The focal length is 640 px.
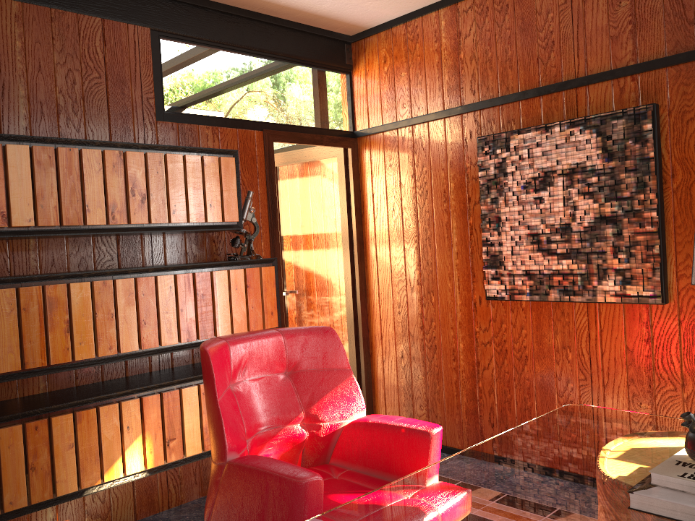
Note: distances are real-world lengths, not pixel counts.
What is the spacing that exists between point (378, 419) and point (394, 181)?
2.03 m

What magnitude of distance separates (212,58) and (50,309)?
1.63 metres

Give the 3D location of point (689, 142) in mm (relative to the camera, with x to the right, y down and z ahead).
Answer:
(1447, -499, 2720)

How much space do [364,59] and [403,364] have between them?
1.93 meters

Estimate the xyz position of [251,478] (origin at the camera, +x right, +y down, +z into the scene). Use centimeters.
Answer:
(-27, 61, 178)

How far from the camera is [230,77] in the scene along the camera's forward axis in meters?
3.49

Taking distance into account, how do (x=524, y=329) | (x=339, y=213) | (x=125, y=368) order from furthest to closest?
(x=339, y=213), (x=524, y=329), (x=125, y=368)

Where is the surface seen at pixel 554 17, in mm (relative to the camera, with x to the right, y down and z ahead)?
(1005, -1181, 3116)

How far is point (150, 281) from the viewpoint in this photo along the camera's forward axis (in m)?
2.78

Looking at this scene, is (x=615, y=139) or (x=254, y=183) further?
(x=254, y=183)

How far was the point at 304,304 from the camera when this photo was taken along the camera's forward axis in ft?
14.5

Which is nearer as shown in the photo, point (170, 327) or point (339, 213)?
point (170, 327)

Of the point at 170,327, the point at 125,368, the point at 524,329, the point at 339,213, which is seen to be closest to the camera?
the point at 170,327

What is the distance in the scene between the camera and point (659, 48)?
278cm

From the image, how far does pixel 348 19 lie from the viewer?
3.79 meters

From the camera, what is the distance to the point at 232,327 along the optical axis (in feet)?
10.1

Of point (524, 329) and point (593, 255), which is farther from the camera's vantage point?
point (524, 329)

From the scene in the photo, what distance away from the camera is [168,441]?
9.26 feet

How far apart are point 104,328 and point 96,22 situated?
4.71ft

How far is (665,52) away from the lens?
2.77m

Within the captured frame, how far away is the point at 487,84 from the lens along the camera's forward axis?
341 cm

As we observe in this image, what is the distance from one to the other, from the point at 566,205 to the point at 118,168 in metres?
2.05

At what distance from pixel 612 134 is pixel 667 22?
1.65 ft
